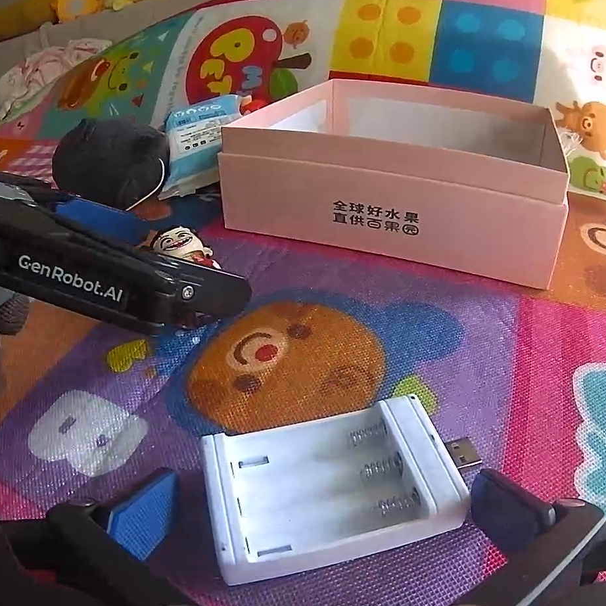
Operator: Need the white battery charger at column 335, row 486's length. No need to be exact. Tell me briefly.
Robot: Roughly 7 centimeters at its longest.
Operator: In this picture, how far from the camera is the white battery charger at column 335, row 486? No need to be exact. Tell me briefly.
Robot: Maybe 13 centimeters.
